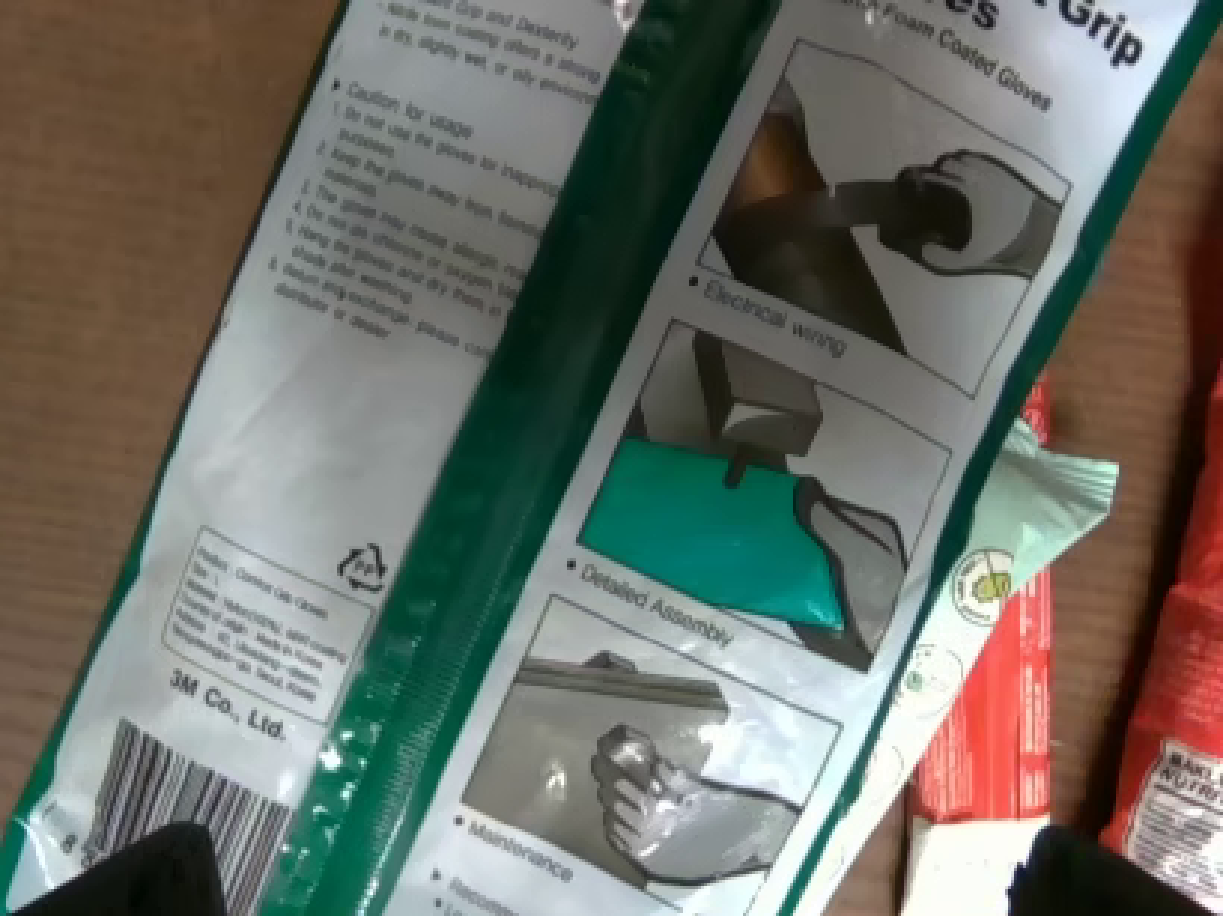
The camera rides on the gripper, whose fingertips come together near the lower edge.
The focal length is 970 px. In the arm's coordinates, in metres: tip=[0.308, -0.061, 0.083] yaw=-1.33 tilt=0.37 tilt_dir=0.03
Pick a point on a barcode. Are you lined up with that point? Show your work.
Barcode: pixel (162, 789)
Where the gripper would land: (573, 723)
Offset right in the image ≈ -0.069 m
Offset up in the image ≈ -0.016 m
Image right, in the arm's axes = (cos(yaw), sin(yaw)) = (cos(-1.33), sin(-1.33)) = (0.238, -0.971)
Image up, in the arm's axes = (-sin(yaw), cos(yaw)) = (0.971, 0.238)
Move = offset right × image right + offset up × image up = -0.069 × (0.238, -0.971) + (-0.016) × (0.971, 0.238) = (-0.032, 0.063) m
Target = tip + move = (0.308, -0.061) + (-0.032, 0.063) = (0.276, 0.002) m
Length of the move = √((-0.032)² + 0.063²) = 0.071 m
Lined up (within 0.02 m)? 0.071 ≥ 0.02, so no
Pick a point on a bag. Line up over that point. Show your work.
Bag: pixel (454, 672)
Where the gripper would land: (573, 723)
Offset right in the image ≈ -0.019 m
Offset up in the image ≈ 0.007 m
Image right, in the arm's axes = (cos(yaw), sin(yaw)) = (cos(-1.33), sin(-1.33)) = (0.238, -0.971)
Image up, in the arm's axes = (-sin(yaw), cos(yaw)) = (0.971, 0.238)
Move = offset right × image right + offset up × image up = -0.019 × (0.238, -0.971) + 0.007 × (0.971, 0.238) = (0.002, 0.020) m
Target = tip + move = (0.308, -0.061) + (0.002, 0.020) = (0.310, -0.041) m
Length of the move = √(0.002² + 0.020²) = 0.02010 m
Lined up to begin with (within 0.02 m)? 0.02010 ≥ 0.02, so no
